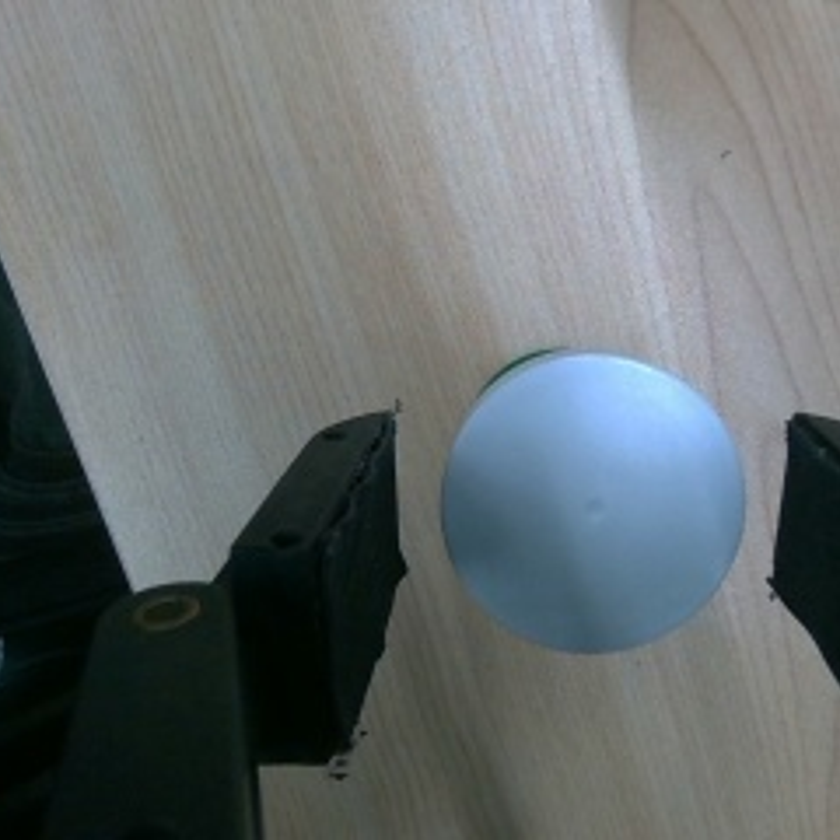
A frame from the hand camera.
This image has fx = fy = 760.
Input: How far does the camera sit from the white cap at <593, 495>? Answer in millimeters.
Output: 98
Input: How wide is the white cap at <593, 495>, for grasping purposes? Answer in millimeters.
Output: 39
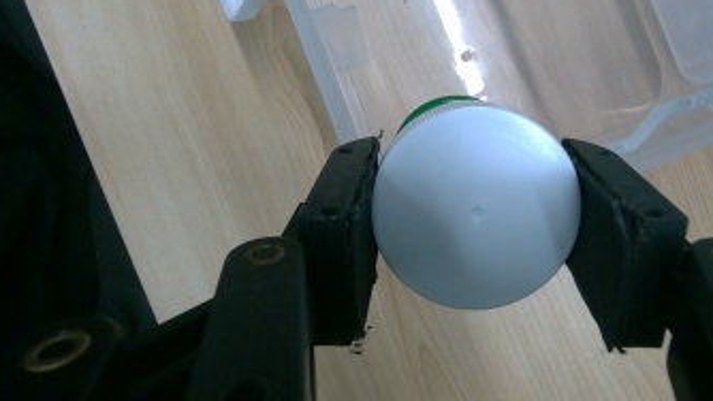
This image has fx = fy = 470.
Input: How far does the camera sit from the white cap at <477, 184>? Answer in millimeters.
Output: 82
